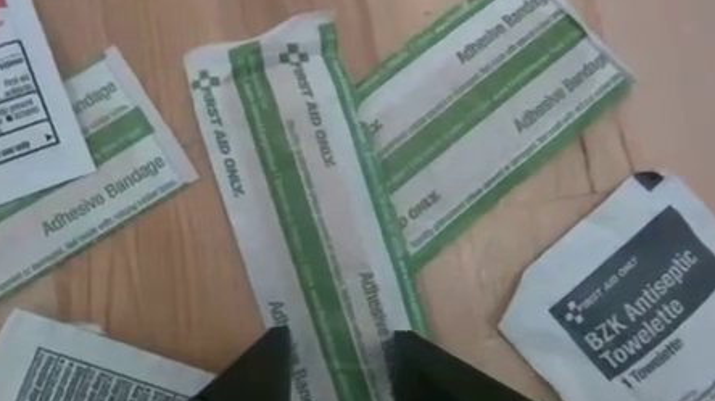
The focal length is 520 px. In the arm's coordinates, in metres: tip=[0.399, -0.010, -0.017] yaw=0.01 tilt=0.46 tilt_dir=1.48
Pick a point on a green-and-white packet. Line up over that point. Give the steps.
Green-and-white packet: pixel (318, 235)
Spot straight below the gripper: (341, 349)
Offset right in the image ≈ -0.005 m
Offset up in the image ≈ 0.024 m
Image right, in the arm's axes = (cos(yaw), sin(yaw)) = (cos(0.01), sin(0.01)) = (1.000, 0.010)
Image up, in the arm's axes = (-sin(yaw), cos(yaw)) = (-0.010, 1.000)
Move = offset right × image right + offset up × image up = -0.005 × (1.000, 0.010) + 0.024 × (-0.010, 1.000) = (-0.005, 0.024) m
Goal = tip + move = (0.399, -0.010) + (-0.005, 0.024) = (0.394, 0.014) m
Distance to move = √((-0.005)² + 0.024²) = 0.025 m
Lined up before moving (within 0.02 m)? 0.025 ≥ 0.02, so no
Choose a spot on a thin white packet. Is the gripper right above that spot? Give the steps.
Thin white packet: pixel (654, 322)
Spot straight below the gripper: (341, 349)
Offset right in the image ≈ 0.069 m
Offset up in the image ≈ 0.005 m
Image right, in the arm's axes = (cos(yaw), sin(yaw)) = (cos(0.01), sin(0.01)) = (1.000, 0.010)
Image up, in the arm's axes = (-sin(yaw), cos(yaw)) = (-0.010, 1.000)
Move = offset right × image right + offset up × image up = 0.069 × (1.000, 0.010) + 0.005 × (-0.010, 1.000) = (0.069, 0.006) m
Goal = tip + move = (0.399, -0.010) + (0.069, 0.006) = (0.468, -0.004) m
Distance to move = √(0.069² + 0.006²) = 0.069 m
Lined up (within 0.02 m)? 0.069 ≥ 0.02, so no
